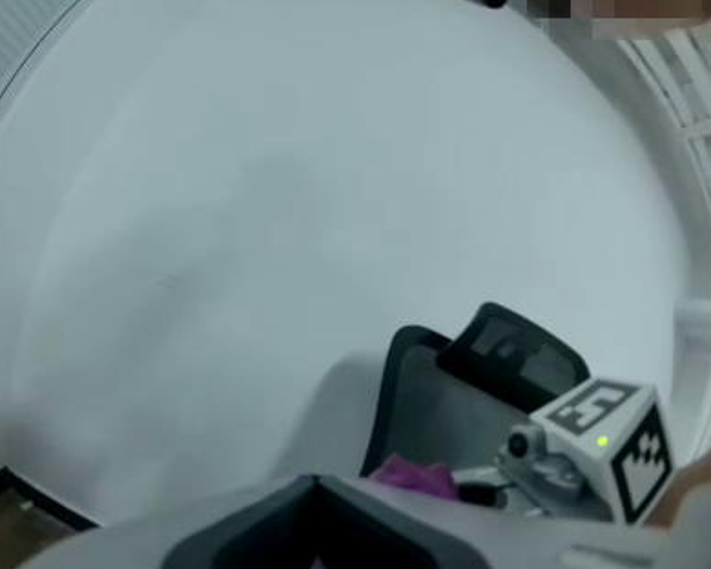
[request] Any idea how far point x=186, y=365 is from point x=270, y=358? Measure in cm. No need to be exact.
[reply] 21cm
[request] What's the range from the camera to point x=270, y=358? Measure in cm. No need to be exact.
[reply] 62cm
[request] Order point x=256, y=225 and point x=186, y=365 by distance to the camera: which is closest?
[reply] Point x=186, y=365
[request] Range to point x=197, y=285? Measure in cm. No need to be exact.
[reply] 59cm
